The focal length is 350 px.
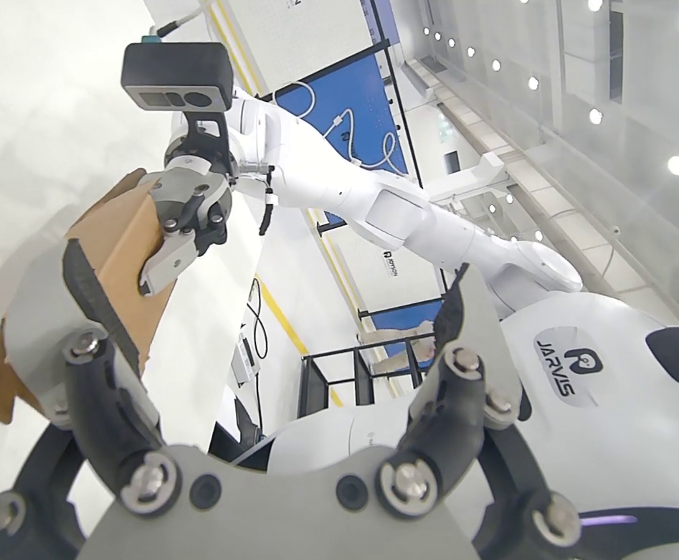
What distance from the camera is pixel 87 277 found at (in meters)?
0.089

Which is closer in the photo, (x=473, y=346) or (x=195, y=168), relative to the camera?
(x=473, y=346)

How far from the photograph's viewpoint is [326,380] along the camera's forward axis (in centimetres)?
257.0

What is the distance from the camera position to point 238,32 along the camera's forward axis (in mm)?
2490

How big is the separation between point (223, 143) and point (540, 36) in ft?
18.392

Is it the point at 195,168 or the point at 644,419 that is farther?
the point at 644,419

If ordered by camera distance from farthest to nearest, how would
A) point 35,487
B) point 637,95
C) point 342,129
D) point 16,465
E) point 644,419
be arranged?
point 637,95
point 342,129
point 644,419
point 16,465
point 35,487

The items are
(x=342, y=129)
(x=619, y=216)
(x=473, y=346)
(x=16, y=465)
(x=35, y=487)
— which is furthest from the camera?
(x=619, y=216)

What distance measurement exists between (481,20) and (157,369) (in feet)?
21.853

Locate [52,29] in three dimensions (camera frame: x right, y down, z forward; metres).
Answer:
(-0.335, -0.296, 0.320)

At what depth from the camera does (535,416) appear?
40.6 centimetres

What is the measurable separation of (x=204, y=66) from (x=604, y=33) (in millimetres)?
4992

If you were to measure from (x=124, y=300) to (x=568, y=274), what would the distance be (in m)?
0.635

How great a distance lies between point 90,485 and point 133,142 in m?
0.417

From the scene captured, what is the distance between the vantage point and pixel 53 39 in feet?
1.048

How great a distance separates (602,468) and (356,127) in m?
2.959

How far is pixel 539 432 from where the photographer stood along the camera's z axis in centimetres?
39.8

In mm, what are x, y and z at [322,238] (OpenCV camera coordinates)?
(-188, -455, 3772)

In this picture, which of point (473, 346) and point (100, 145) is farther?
point (100, 145)

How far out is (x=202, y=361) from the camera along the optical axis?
502 millimetres

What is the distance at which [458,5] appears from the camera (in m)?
5.401

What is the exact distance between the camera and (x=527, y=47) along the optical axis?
4.583m

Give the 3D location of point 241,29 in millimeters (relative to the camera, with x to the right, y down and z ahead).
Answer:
(-757, -2011, 2473)
